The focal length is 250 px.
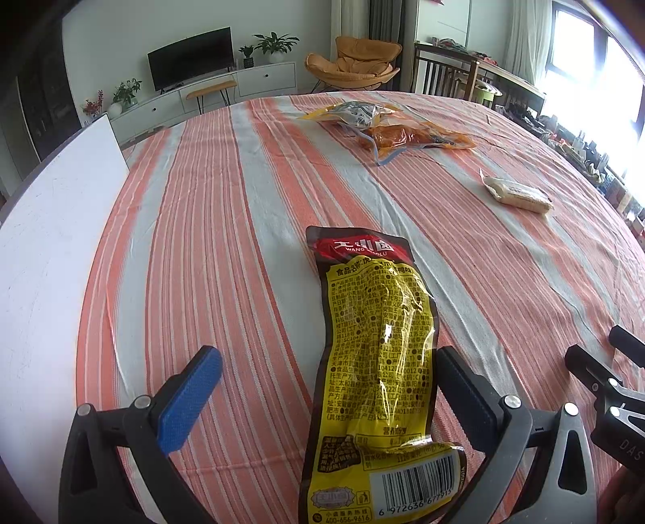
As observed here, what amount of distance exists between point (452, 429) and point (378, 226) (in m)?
0.132

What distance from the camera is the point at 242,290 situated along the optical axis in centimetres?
13.5

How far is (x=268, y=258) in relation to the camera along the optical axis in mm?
148

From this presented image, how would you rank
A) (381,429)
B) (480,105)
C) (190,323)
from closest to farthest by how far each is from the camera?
(381,429)
(190,323)
(480,105)

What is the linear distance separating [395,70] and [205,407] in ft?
6.818

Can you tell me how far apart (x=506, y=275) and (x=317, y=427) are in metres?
0.153

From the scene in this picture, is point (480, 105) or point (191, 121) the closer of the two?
point (191, 121)

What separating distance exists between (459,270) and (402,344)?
76 mm

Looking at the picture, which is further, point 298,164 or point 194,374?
point 298,164

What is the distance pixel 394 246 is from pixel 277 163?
14.5 cm

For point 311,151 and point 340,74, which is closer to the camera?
point 311,151

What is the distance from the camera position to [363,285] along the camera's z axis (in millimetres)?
119

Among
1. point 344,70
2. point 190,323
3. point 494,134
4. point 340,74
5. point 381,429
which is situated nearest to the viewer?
point 381,429

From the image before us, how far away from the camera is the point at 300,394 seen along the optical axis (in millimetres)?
103

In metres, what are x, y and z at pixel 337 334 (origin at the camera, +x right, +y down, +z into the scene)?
(0.005, 0.026, 0.111)

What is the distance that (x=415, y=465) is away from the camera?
6.1 centimetres

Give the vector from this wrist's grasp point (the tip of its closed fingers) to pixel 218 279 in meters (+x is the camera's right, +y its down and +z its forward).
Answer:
(-0.064, -0.033, 0.009)

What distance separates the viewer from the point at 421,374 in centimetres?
9.4

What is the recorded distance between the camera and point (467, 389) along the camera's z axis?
0.073m

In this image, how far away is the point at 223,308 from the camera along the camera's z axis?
128mm

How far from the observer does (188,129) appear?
0.310 metres

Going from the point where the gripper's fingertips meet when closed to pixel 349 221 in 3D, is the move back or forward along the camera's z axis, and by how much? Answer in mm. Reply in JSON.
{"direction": "forward", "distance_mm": 36}

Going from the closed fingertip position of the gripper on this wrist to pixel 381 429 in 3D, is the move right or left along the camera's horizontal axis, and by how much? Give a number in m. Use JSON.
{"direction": "right", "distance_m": 0.020}

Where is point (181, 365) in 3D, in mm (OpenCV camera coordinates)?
(-75, 46, 108)

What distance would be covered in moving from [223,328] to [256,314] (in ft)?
0.064

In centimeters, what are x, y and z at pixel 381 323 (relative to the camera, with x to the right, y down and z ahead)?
(2.4, 2.0, 10.4)

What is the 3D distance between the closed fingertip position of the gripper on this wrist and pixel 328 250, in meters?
0.050
